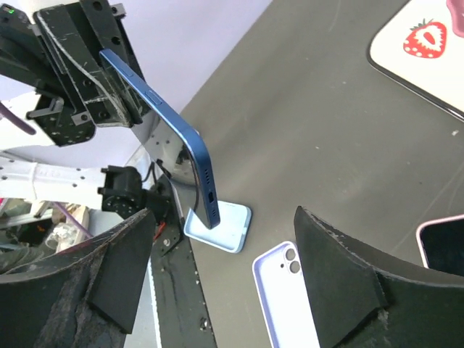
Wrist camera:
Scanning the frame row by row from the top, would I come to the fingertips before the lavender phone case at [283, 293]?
yes

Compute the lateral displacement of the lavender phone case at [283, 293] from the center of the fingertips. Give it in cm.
right by 7.0 cm

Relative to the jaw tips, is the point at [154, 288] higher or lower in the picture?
lower

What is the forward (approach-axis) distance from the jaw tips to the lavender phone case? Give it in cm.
3.7 cm

